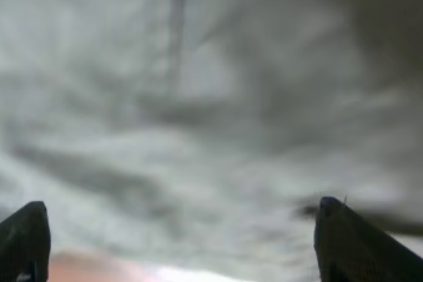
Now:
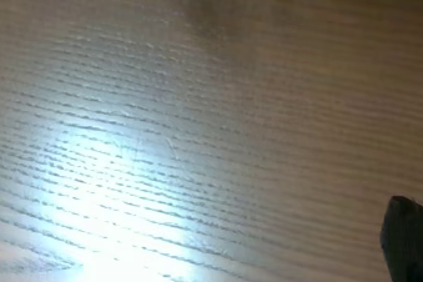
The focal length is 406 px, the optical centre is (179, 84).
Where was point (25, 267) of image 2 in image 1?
out of view
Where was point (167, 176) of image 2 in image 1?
hidden
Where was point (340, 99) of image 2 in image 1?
out of view
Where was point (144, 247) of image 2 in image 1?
out of view
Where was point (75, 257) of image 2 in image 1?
out of view
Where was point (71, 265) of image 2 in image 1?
out of view
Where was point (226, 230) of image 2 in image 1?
out of view
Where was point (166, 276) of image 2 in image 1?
out of view
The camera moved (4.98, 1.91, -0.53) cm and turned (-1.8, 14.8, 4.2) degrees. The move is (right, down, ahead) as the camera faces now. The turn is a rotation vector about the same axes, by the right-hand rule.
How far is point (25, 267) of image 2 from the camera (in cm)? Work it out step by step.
In image 1: out of view, so can't triangulate
Depth ≈ 22.8 cm
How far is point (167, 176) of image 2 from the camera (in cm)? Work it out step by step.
In image 1: hidden, so can't triangulate
Depth ≈ 21.1 cm
